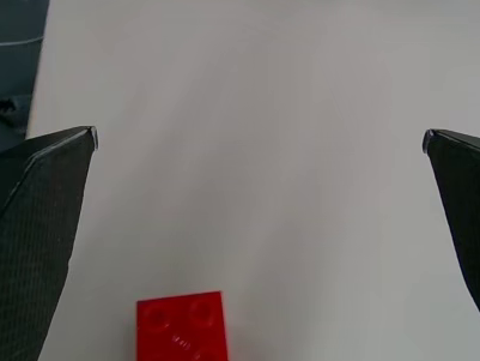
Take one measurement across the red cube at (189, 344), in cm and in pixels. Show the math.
Physical size ≈ 3.1 cm
Edges: (135, 344), (228, 344)
Size in pixels = 228 − 135 = 93 px
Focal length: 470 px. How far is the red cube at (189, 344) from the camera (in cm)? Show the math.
Depth = focal length × physical size / size in pixels = 470 × 3.1 / 93 = 15.7 cm
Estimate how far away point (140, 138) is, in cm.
24.9
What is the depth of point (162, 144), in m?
0.246
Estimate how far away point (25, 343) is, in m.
0.067
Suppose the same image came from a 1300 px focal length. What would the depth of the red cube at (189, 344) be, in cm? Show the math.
Depth = focal length × physical size / size in pixels = 1300 × 3.1 / 93 = 43.3 cm
